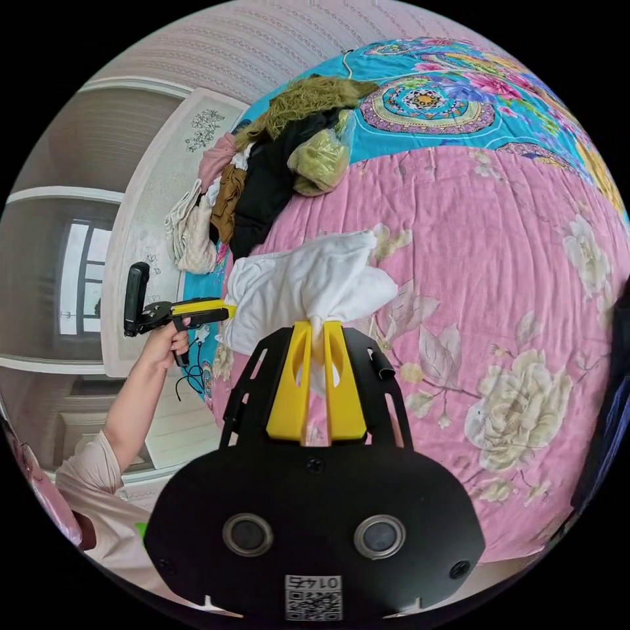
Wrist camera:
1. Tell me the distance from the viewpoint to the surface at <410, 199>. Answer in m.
0.220m.
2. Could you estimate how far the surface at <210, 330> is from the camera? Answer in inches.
24.8in.
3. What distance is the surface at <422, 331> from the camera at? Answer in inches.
8.6in.
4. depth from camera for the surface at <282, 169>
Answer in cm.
32.2cm.
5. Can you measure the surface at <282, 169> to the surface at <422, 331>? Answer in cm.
42.6cm.
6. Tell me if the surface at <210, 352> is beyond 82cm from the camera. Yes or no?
No.
